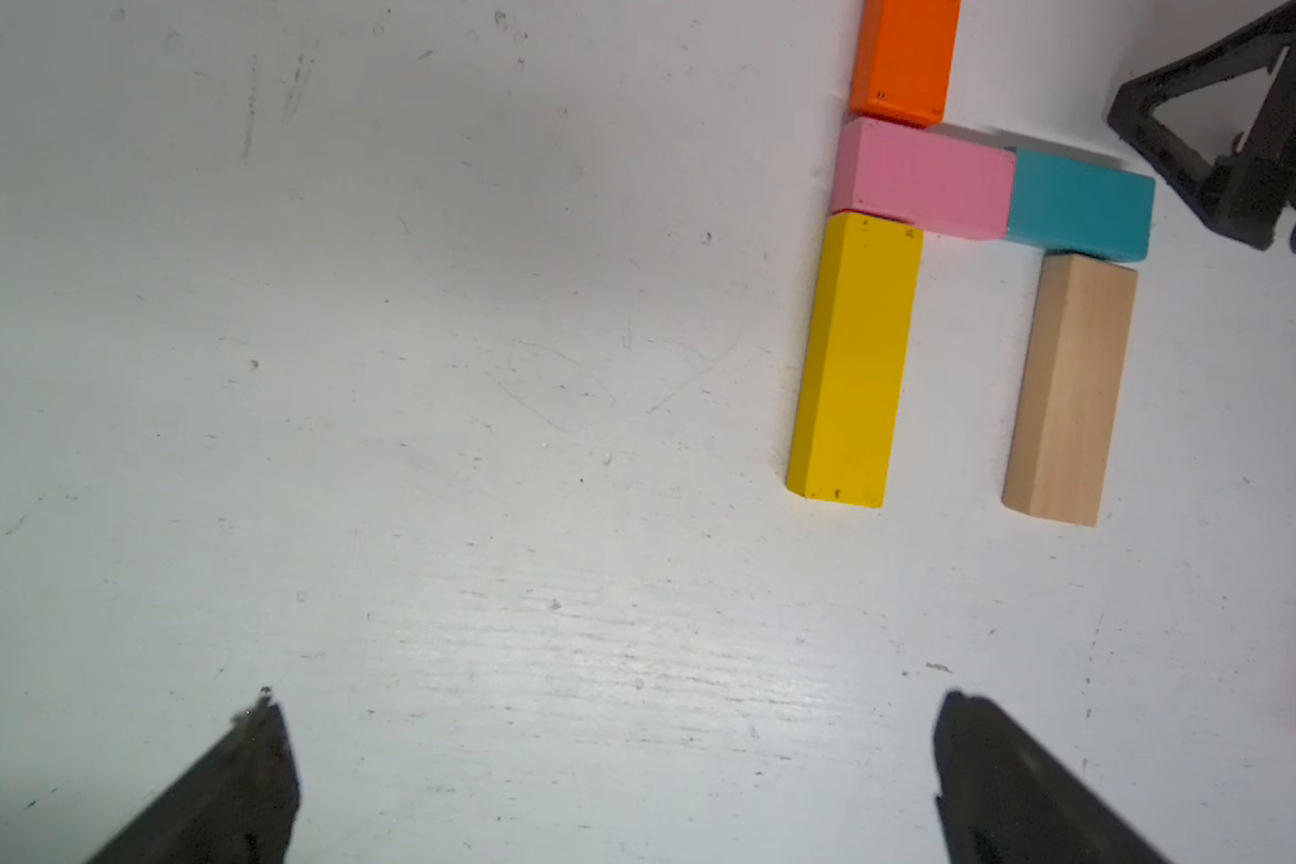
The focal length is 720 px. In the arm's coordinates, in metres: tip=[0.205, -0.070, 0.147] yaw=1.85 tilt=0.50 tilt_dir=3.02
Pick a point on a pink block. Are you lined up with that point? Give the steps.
Pink block: at (928, 180)
Where the gripper would land: (542, 492)
Error right in the image ≈ 0.125 m
Error up in the image ≈ 0.094 m
Image right, in the arm's axes = (cos(yaw), sin(yaw)) = (cos(1.85), sin(1.85)) = (-0.276, 0.961)
Image up, in the arm's axes = (-sin(yaw), cos(yaw)) = (-0.961, -0.276)
Move = error right × image right + error up × image up = 0.125 × (-0.276, 0.961) + 0.094 × (-0.961, -0.276) = (-0.125, 0.094) m
Goal = tip + move = (0.205, -0.070) + (-0.125, 0.094) = (0.080, 0.024) m
Distance to move = √((-0.125)² + 0.094²) = 0.156 m
Lined up (within 0.02 m)? 0.156 ≥ 0.02, so no
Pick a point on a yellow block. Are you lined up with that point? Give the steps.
Yellow block: at (870, 264)
Where the gripper would land: (542, 492)
Error right in the image ≈ 0.105 m
Error up in the image ≈ 0.068 m
Image right, in the arm's axes = (cos(yaw), sin(yaw)) = (cos(1.85), sin(1.85)) = (-0.276, 0.961)
Image up, in the arm's axes = (-sin(yaw), cos(yaw)) = (-0.961, -0.276)
Move = error right × image right + error up × image up = 0.105 × (-0.276, 0.961) + 0.068 × (-0.961, -0.276) = (-0.094, 0.082) m
Goal = tip + move = (0.205, -0.070) + (-0.094, 0.082) = (0.111, 0.012) m
Distance to move = √((-0.094)² + 0.082²) = 0.125 m
Lined up (within 0.02 m)? 0.125 ≥ 0.02, so no
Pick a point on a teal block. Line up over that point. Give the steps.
Teal block: at (1078, 207)
Where the gripper would land: (542, 492)
Error right in the image ≈ 0.183 m
Error up in the image ≈ 0.088 m
Image right, in the arm's axes = (cos(yaw), sin(yaw)) = (cos(1.85), sin(1.85)) = (-0.276, 0.961)
Image up, in the arm's axes = (-sin(yaw), cos(yaw)) = (-0.961, -0.276)
Move = error right × image right + error up × image up = 0.183 × (-0.276, 0.961) + 0.088 × (-0.961, -0.276) = (-0.135, 0.152) m
Goal = tip + move = (0.205, -0.070) + (-0.135, 0.152) = (0.070, 0.082) m
Distance to move = √((-0.135)² + 0.152²) = 0.203 m
Lined up before moving (within 0.02 m)? 0.203 ≥ 0.02, so no
